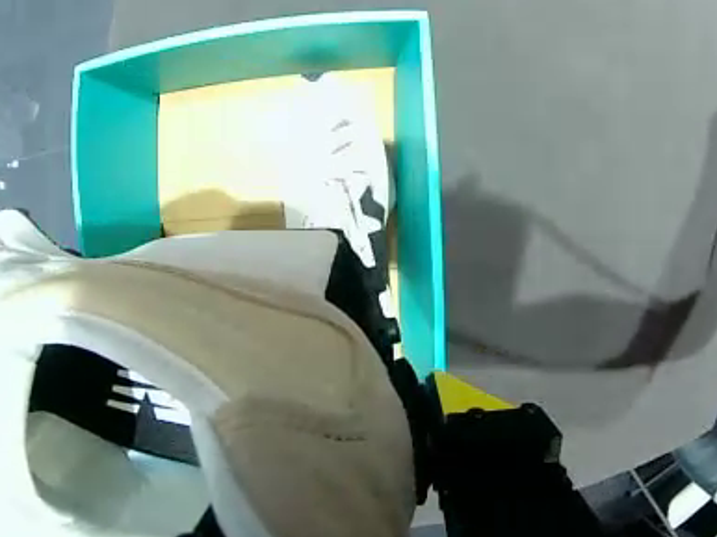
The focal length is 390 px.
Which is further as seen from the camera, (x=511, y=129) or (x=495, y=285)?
(x=495, y=285)

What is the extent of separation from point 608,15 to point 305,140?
0.420 metres

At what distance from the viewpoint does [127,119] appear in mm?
325

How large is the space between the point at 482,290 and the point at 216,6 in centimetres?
45.0

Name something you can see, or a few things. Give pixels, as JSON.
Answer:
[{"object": "raised shoe", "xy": [244, 400]}]

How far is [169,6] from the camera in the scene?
35.2 cm

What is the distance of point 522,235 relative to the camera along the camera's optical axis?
0.417 meters

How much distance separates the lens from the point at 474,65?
37.3cm

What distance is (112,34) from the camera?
357mm

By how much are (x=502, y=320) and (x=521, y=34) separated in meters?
0.339

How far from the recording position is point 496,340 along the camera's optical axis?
1.466 ft

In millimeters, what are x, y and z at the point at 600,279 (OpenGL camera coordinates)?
(304, -21, -431)

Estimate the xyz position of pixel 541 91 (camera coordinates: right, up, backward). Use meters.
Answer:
(0.204, 0.199, -0.378)

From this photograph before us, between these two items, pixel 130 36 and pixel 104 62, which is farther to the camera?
pixel 130 36

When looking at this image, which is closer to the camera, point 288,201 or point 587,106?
point 288,201

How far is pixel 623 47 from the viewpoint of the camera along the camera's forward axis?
36.0 cm

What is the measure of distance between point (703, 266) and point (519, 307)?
0.333 metres

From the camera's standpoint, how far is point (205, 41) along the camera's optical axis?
0.245 meters
